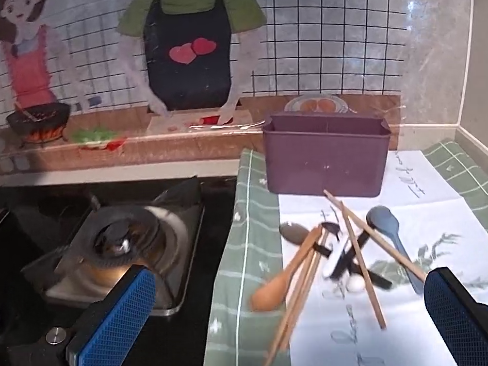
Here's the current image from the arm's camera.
the purple utensil holder grasp width (cm):
12
longest side of the purple utensil holder (cm):
18
camera depth of the purple utensil holder (cm):
45
distance camera to the wooden spoon near [272, 293] (cm):
32
